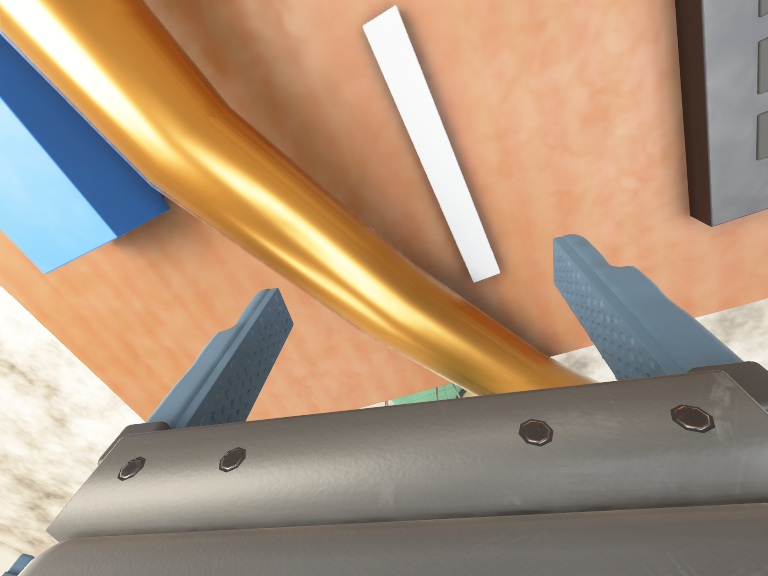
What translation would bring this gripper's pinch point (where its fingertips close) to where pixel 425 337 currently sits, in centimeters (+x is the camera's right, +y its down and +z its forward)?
(3.8, 6.0, 28.9)

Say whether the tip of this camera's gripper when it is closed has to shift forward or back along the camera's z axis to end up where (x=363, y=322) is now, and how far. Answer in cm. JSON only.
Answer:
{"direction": "forward", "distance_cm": 27.5}

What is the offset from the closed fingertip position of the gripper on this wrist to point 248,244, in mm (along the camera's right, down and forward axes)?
(-147, -42, 219)

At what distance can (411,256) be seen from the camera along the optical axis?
0.54 meters

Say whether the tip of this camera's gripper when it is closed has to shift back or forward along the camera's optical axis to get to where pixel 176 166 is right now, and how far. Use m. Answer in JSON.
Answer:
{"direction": "forward", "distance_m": 0.170}

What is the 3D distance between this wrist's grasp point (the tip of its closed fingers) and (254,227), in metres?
0.25

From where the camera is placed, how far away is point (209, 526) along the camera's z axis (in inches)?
2.19

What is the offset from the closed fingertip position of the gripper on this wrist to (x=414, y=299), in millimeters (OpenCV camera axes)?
(24, 14, 272)

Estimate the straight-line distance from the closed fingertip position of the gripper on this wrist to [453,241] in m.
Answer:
0.38

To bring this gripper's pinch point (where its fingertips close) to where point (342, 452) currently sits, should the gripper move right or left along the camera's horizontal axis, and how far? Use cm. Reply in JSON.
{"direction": "left", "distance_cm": 1.8}

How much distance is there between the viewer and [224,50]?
1.396 feet

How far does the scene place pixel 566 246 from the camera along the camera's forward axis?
129 mm

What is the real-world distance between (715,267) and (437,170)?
0.41 m

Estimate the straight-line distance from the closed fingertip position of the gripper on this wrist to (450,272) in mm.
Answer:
403

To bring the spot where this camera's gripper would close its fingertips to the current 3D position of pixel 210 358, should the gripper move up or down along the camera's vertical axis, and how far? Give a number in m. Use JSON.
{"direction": "down", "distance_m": 0.024}

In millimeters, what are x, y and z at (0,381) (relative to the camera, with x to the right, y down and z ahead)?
(-2148, 524, 2074)

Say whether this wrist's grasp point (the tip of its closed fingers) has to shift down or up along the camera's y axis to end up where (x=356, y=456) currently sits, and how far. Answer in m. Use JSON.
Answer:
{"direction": "down", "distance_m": 0.028}

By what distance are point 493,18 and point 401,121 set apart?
0.455 ft

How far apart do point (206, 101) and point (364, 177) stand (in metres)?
0.21

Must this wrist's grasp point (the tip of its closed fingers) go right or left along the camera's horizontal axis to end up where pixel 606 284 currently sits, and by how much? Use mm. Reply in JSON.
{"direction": "right", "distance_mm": 52}
